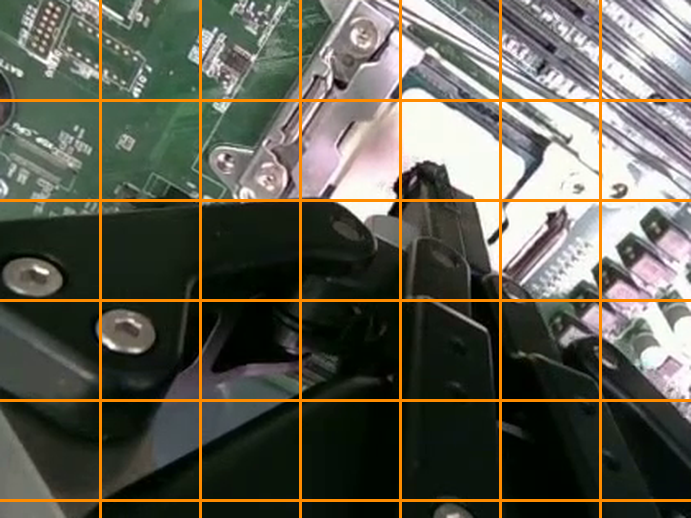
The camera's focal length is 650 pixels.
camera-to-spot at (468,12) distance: 15.7 centimetres.
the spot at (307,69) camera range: 16.5 centimetres.
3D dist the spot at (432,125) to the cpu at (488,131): 1.5 centimetres.
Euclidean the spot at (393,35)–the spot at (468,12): 1.9 centimetres.
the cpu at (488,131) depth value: 16.8 centimetres.
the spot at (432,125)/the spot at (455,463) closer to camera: The spot at (455,463).
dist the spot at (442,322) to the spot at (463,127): 8.3 centimetres.
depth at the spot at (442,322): 9.7 centimetres.
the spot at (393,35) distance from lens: 15.8 centimetres.
